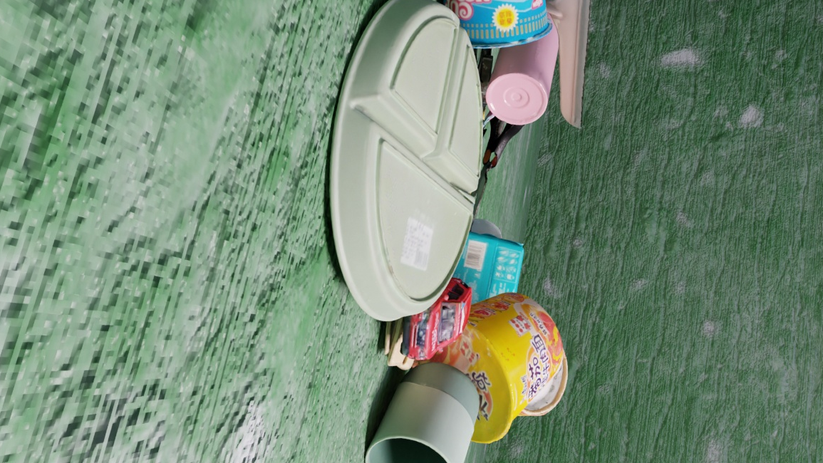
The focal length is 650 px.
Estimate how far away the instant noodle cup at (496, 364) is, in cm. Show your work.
Edges: (475, 303), (535, 415)
Real size across the view: about 13.4 cm
Size in pixels = sqrt((535 - 475)^2 + (415 - 303)^2) = 127 px
Distance = focal length * real size / size in pixels = 650 * 13.4 / 127 = 68.6 cm
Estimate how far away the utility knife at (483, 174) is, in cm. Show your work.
Edges: (487, 112), (473, 211)
Real size across the view: about 13.7 cm
Size in pixels = sqrt((487 - 473)^2 + (211 - 112)^2) = 100 px
Distance = focal length * real size / size in pixels = 650 * 13.7 / 100 = 89.0 cm
